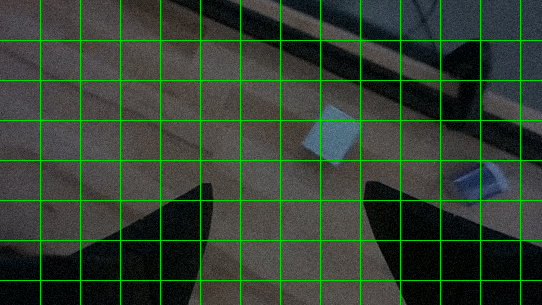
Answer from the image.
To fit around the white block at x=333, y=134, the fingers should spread 38 millimeters.
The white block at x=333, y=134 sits 243 millimeters from the camera.
